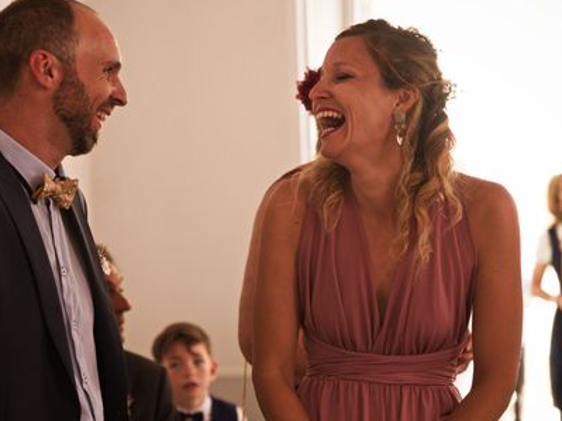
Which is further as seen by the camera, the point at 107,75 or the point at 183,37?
the point at 183,37

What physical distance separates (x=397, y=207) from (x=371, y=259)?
11cm

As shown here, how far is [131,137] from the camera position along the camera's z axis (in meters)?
4.77

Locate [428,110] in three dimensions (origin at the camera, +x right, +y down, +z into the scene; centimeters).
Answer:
(30, -20, 229)

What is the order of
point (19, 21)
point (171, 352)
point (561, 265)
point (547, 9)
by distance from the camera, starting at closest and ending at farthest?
point (19, 21) < point (171, 352) < point (561, 265) < point (547, 9)

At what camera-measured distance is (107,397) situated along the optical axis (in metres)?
2.18

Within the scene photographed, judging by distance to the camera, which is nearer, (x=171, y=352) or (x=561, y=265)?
(x=171, y=352)

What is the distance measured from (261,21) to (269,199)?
8.38 feet

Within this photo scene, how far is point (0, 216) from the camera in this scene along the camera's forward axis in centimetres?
196

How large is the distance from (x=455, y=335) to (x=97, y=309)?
70 cm

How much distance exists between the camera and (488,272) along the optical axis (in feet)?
7.10

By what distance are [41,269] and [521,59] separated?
8.79 meters

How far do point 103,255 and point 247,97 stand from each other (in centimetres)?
172

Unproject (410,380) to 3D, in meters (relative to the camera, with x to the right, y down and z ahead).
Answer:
(0.25, 0.33, 2.16)

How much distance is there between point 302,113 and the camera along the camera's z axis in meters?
4.54

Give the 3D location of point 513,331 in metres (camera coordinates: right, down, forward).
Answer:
(0.44, 0.23, 2.16)

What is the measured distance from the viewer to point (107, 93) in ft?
7.13

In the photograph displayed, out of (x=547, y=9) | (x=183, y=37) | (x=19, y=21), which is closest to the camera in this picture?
(x=19, y=21)

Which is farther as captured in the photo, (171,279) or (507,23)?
(507,23)

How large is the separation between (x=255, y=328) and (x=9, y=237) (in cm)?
53

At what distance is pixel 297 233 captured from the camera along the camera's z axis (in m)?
2.26

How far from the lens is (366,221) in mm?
2254

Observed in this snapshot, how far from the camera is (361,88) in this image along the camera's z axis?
2.22 metres
